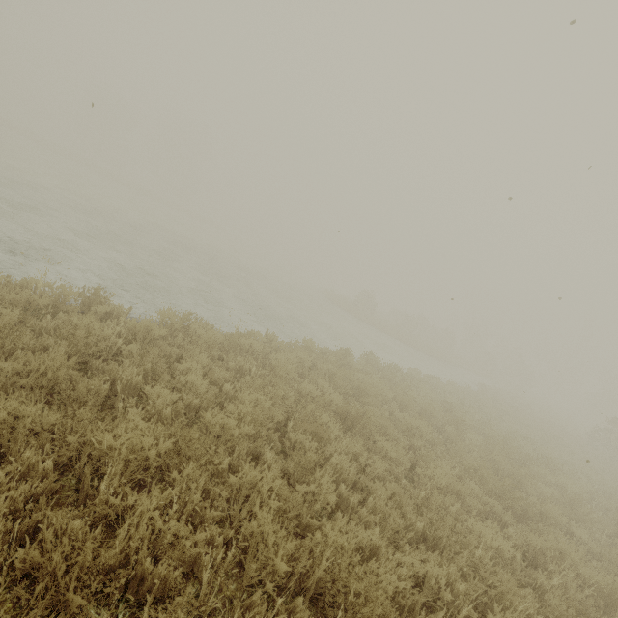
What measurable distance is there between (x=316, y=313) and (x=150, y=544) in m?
18.7

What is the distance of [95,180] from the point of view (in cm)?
3475

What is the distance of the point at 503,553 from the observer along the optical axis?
4758 millimetres

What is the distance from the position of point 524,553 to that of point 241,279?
17014mm

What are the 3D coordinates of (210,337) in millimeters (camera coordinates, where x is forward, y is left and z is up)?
(6211, 1970, -573)

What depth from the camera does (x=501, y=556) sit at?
478cm

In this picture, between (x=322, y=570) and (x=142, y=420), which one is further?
(x=142, y=420)

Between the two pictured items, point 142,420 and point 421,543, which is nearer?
point 142,420

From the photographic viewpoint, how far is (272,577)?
2900mm

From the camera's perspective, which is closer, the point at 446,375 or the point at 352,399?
the point at 352,399

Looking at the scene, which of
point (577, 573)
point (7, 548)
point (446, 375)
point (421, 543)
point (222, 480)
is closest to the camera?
point (7, 548)

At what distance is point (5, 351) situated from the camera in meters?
3.83

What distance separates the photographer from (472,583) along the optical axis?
13.1ft

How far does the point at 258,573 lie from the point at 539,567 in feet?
16.9

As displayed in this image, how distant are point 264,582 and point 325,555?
0.61 metres

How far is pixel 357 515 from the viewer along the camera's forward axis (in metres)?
4.16

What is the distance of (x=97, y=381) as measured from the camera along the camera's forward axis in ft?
12.7

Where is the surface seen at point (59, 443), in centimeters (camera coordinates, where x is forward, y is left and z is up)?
(307, 248, -134)

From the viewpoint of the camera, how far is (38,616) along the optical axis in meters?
2.03

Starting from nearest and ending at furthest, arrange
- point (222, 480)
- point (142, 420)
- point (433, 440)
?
point (222, 480) < point (142, 420) < point (433, 440)

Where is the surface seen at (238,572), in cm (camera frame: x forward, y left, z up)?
(295, 68, -251)
